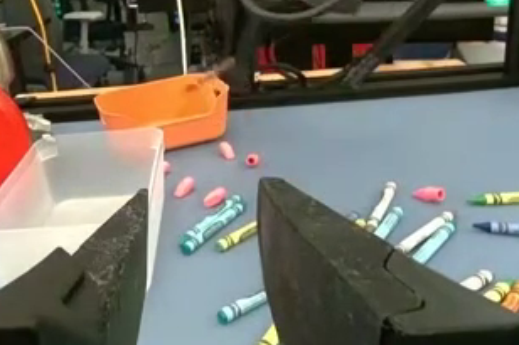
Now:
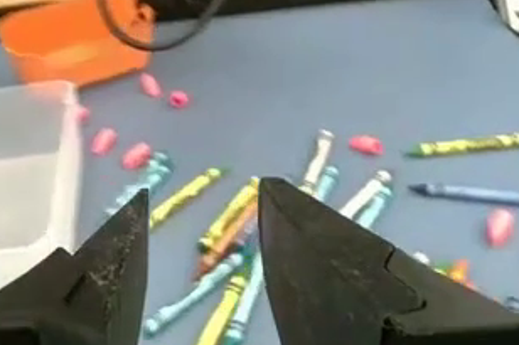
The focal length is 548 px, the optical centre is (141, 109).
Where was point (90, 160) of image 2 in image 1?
[171, 201]
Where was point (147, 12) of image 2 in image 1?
[224, 90]
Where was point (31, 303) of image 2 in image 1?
on the gripper
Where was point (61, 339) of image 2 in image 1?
on the gripper
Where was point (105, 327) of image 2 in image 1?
on the gripper
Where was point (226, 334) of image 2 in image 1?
hidden
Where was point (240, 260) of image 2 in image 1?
hidden
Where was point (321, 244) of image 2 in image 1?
on the gripper
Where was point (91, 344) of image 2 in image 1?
on the gripper
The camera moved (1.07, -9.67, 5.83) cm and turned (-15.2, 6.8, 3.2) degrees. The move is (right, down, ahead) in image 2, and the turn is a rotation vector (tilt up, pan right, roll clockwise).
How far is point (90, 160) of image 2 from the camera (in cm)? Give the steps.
In image 1: (171, 201)
Lens distortion: small
With the camera's turn undone = (171, 201) rotated by (15.2, -6.8, -3.2) degrees = (107, 55)
Parallax in y = 55 − 160 = -105 px
Pixels from centre = 55 − 109 = -54 px
Depth = (focal length × move down − pixels from centre × move ahead) / parallax = (548 × (-9.67) − (-54) × 5.83) / (-105) = (-5299.16 − (-314.82)) / (-105) = -4984.34 / (-105) = 47.5 cm
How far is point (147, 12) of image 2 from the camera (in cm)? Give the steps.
In image 1: (224, 90)
Lens distortion: small
With the camera's turn undone = (224, 90) rotated by (15.2, -6.8, -3.2) degrees = (155, -63)
Parallax in y = -63 − 12 = -75 px
Pixels from centre = -63 − 109 = -172 px
Depth = (focal length × move down − pixels from centre × move ahead) / parallax = (548 × (-9.67) − (-172) × 5.83) / (-75) = (-5299.16 − (-1002.76)) / (-75) = -4296.4 / (-75) = 57.3 cm
